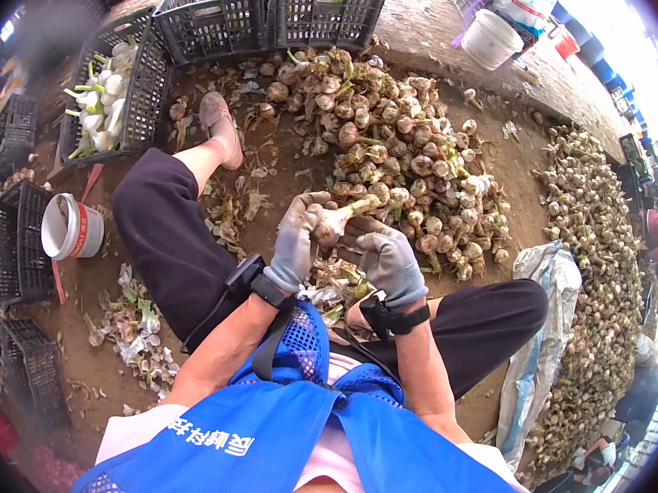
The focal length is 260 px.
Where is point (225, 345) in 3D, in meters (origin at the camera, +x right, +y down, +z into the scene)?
(-0.138, 0.133, 0.302)

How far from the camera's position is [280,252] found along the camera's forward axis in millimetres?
332

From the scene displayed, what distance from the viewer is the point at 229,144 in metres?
0.57

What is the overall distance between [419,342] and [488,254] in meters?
0.59

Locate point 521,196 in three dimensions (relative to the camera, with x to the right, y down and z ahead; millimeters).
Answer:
(771, -196, 789)

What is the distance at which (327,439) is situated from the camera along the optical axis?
0.15 metres

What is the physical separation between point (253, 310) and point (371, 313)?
17.3 cm

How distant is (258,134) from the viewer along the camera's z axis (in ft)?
2.12

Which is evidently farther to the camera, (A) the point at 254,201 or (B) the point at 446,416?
(A) the point at 254,201

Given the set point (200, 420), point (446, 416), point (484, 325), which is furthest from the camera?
point (484, 325)

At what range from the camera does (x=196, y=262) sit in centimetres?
31.3

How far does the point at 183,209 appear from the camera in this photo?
317 mm

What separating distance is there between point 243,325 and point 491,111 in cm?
110.3

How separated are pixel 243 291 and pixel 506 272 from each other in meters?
0.84

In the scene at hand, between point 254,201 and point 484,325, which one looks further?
point 254,201

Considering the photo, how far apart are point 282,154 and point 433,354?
610mm

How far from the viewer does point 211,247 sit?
0.35m

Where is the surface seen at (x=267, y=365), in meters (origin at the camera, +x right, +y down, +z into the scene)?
(-0.072, 0.139, 0.269)

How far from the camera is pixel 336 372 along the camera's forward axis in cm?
30.5

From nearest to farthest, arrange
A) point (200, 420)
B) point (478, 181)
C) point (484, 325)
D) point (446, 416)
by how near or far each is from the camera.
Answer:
point (200, 420), point (446, 416), point (484, 325), point (478, 181)

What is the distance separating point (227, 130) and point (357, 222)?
1.430ft

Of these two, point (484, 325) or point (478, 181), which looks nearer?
point (484, 325)

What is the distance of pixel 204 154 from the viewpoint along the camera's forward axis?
471 mm
